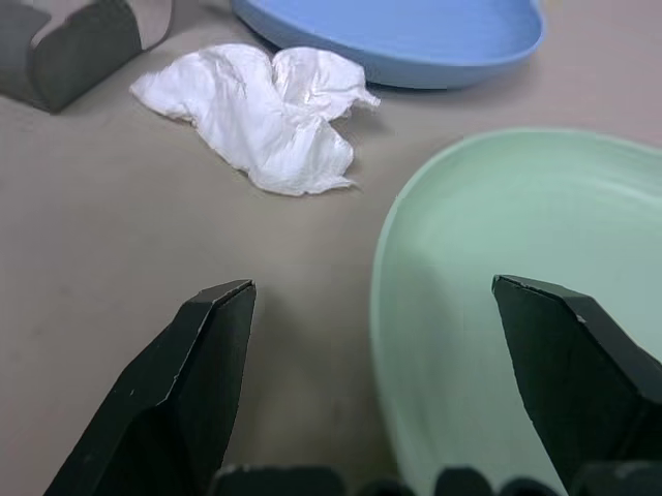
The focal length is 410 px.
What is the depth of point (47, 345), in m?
0.098
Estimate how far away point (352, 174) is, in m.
0.158
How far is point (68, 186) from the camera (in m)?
0.130
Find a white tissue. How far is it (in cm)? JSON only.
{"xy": [263, 111], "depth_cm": 13.5}
